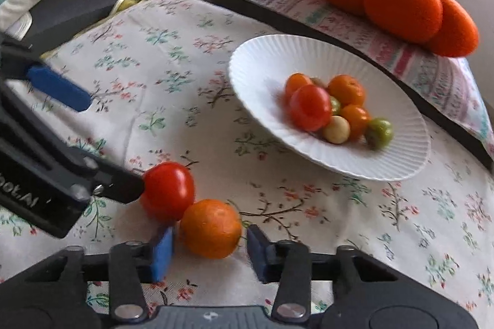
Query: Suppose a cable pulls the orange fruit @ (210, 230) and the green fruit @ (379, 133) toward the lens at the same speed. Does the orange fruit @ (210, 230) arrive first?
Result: yes
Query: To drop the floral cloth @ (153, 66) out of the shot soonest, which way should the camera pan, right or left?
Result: right
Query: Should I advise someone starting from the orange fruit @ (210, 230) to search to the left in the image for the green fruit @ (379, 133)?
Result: no
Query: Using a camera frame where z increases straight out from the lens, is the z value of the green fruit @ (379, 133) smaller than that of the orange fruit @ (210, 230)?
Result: no
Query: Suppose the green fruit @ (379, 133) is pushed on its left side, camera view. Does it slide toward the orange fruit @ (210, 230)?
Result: no
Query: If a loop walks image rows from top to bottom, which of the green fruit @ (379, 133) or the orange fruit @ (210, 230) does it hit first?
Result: the green fruit
